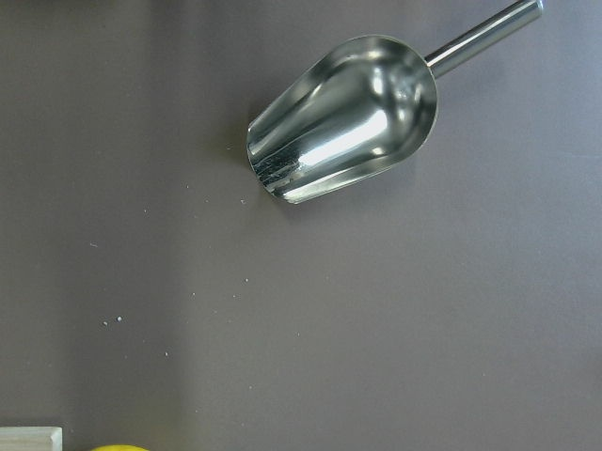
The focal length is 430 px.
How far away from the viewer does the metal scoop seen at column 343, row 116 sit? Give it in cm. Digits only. 33.2
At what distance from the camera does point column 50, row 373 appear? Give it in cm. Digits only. 33.5
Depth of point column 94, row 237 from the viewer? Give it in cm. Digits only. 33.7
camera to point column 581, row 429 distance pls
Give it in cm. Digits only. 38.6
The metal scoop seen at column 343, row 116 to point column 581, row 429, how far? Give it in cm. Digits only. 34.9
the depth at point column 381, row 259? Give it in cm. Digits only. 36.3
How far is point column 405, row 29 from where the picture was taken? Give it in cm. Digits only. 36.1
